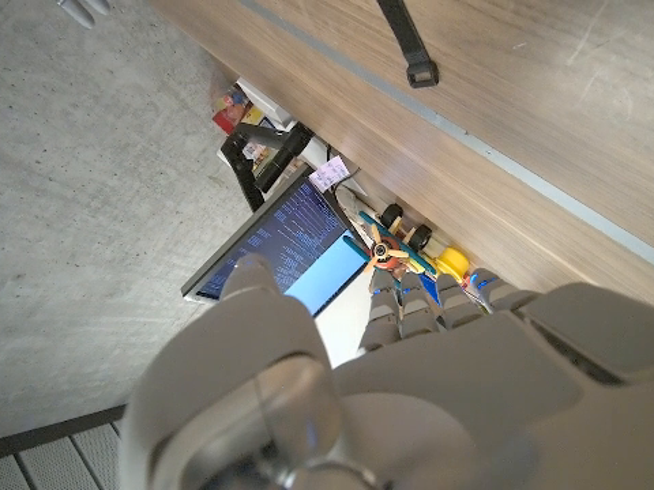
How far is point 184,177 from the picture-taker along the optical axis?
1297mm

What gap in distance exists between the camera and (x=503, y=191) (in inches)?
11.34

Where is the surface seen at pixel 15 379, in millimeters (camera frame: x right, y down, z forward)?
(-1160, 467, 1215)

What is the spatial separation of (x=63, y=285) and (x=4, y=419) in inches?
23.90

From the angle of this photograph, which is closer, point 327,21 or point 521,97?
point 521,97

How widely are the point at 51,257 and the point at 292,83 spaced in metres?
1.077

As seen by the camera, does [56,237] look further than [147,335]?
No

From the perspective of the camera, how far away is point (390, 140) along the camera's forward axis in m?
0.396

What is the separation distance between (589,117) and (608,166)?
0.123ft

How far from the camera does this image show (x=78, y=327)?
1.296 m

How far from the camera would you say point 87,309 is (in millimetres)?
1283

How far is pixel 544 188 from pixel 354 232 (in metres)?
0.650

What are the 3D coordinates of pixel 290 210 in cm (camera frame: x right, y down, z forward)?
(-7.7, -6.9, 68.2)

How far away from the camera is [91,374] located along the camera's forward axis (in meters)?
1.474

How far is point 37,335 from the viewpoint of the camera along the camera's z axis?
3.893ft

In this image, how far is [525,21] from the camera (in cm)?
15.8

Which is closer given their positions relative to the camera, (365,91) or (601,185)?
(601,185)
